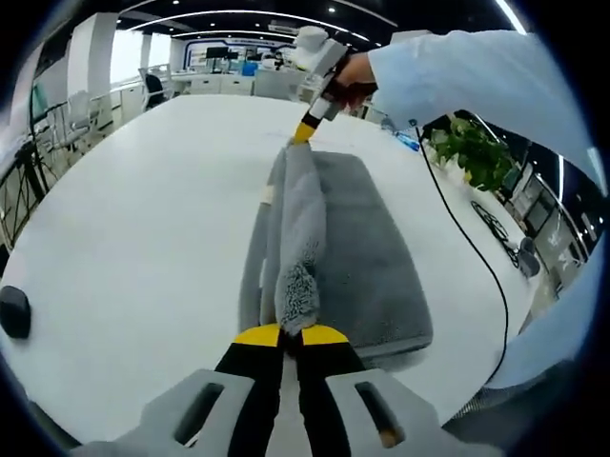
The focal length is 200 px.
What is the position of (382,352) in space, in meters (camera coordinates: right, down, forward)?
(0.059, 0.085, 0.116)

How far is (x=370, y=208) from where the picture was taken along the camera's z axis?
246mm

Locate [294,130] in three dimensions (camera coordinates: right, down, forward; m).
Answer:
(-0.011, -0.267, 0.486)

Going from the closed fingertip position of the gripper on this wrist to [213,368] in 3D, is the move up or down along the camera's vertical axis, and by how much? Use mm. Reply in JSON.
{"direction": "down", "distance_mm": 44}

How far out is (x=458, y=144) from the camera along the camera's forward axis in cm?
52.7

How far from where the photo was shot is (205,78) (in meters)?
1.810

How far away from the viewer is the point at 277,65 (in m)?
2.386

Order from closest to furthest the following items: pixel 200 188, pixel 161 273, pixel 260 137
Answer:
1. pixel 161 273
2. pixel 200 188
3. pixel 260 137

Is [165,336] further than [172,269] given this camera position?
No

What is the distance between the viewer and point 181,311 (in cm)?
12.9

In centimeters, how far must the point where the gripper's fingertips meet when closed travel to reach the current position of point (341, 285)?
5.1

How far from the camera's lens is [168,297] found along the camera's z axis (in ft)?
0.437

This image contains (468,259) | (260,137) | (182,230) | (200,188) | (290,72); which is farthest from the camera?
(290,72)

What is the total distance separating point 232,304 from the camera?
0.483ft

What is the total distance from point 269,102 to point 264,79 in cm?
158.8

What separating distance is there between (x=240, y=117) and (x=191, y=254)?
19.09 inches

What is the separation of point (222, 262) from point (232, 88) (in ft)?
8.827

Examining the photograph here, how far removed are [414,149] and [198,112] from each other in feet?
3.030

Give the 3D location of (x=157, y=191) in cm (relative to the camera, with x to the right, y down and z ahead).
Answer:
(-18.4, -5.3, 21.4)

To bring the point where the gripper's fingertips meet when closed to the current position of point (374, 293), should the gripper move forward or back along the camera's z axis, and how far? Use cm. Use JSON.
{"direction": "forward", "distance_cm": 2.9}

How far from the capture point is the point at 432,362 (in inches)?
5.43

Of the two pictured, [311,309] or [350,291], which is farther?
[350,291]

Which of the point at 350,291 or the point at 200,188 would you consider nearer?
the point at 350,291

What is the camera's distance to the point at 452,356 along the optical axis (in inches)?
5.60

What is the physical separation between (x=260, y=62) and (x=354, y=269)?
11.799 feet

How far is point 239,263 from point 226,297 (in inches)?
1.42

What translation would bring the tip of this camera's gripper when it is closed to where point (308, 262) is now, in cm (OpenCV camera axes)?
(0.9, -3.1, 0.8)
